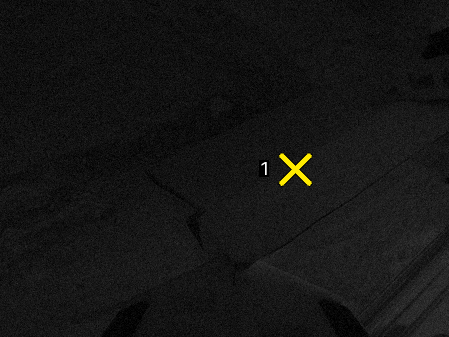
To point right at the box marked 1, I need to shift 26 millimeters right and 23 millimeters up.
